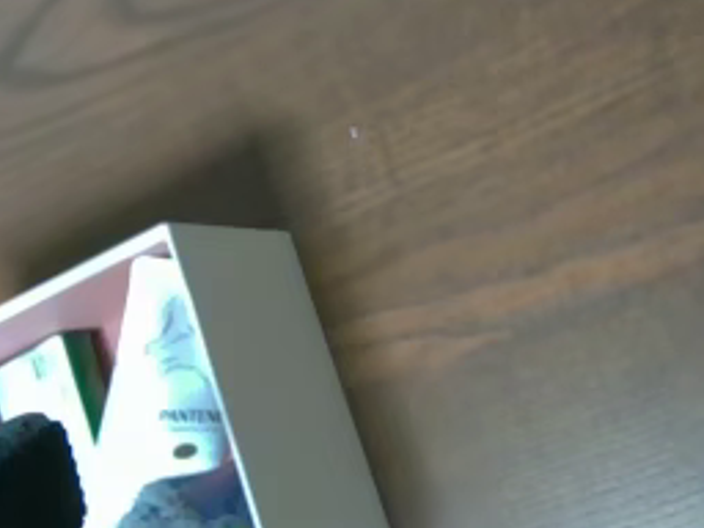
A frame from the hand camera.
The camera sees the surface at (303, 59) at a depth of 17.8 in.
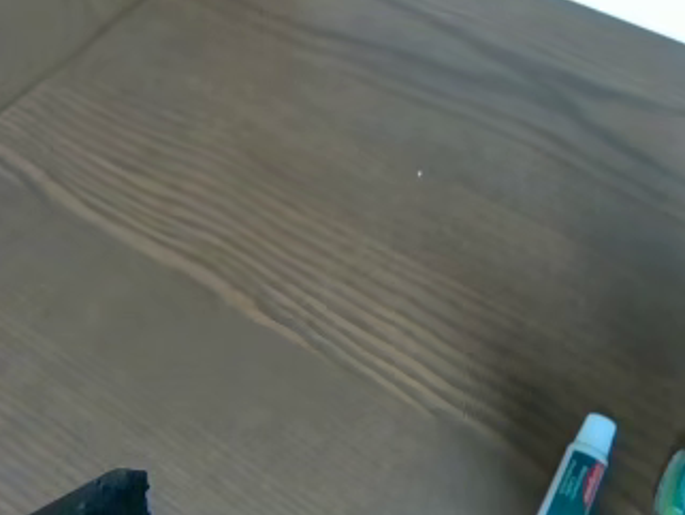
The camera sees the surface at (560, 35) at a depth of 20.2 in.
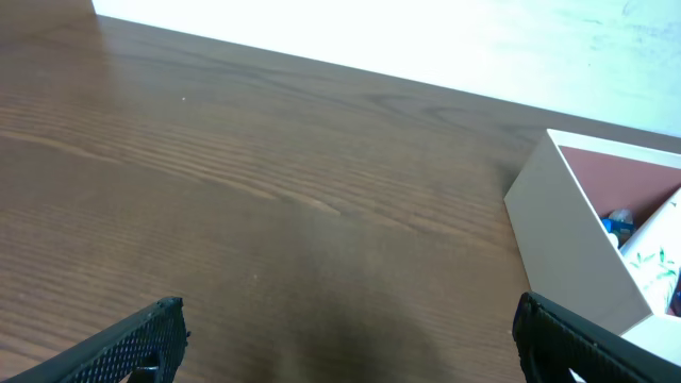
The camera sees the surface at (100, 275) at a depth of 9.8 in.
